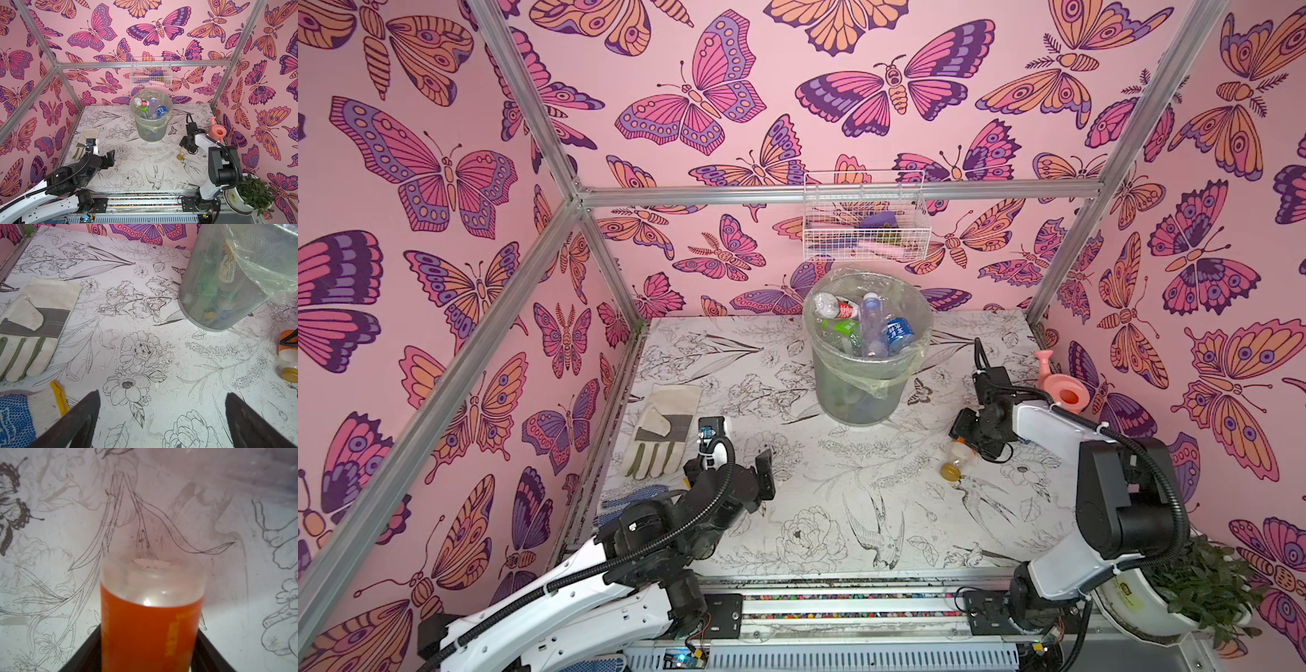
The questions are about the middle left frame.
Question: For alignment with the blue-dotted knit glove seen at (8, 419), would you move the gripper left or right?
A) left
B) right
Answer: A

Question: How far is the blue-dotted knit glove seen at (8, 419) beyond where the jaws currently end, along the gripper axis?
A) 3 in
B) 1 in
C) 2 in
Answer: A

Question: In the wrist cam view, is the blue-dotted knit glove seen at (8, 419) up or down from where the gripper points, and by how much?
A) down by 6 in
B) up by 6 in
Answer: A

